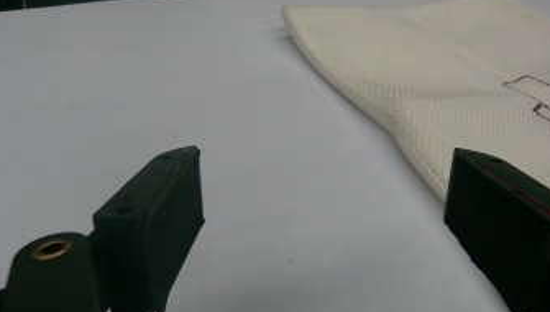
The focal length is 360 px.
Q: Depth estimate for pixel (183, 142), please. Tell me briefly.
A: Looking through the camera, pixel (183, 142) is about 22.8 cm away.
Q: What's the z-distance of pixel (265, 5) from the camera? Tell me briefly.
A: Seen from the camera, pixel (265, 5) lies at a depth of 37.8 cm.
Q: Which is the more distant of pixel (32, 66) and pixel (407, 32)? Tell me briefly.
A: Between pixel (32, 66) and pixel (407, 32), the more distant from the lens is pixel (407, 32).
Q: What's the depth of pixel (368, 214) in this frame? Tell me briefly.
A: From where the picture was taken, pixel (368, 214) is about 19.4 cm away.
Q: What distance is the pouch located at (470, 59) from the camera at? Tell me briefly.
A: From the lens, the pouch located at (470, 59) is about 31.5 cm away.
Q: Guess how far pixel (220, 58) is from the lens. Tell me briefly.
A: Relative to the camera, pixel (220, 58) sits at a depth of 29.9 cm.
